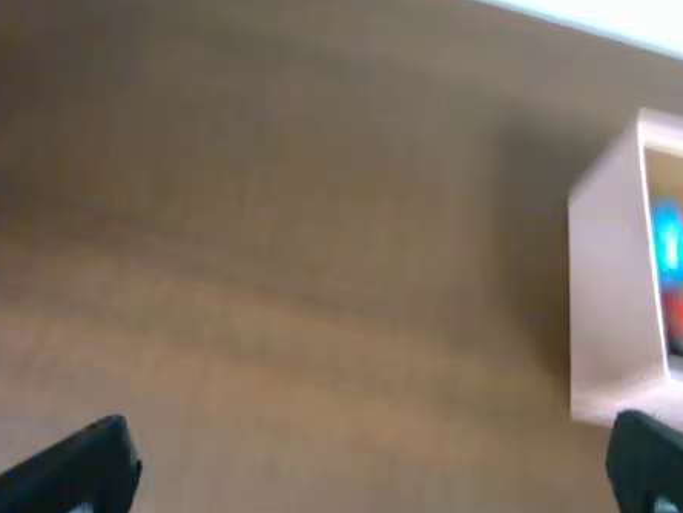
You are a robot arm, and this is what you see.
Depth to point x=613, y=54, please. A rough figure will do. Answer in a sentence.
The camera is separated from point x=613, y=54 by 54 cm.

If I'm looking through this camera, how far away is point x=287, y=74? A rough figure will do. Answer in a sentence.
Along the camera's viewing axis, point x=287, y=74 is 47 cm out.

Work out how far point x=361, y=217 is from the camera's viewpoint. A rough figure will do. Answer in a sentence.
The distance between the lens and point x=361, y=217 is 40 cm.

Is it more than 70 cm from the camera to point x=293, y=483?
No

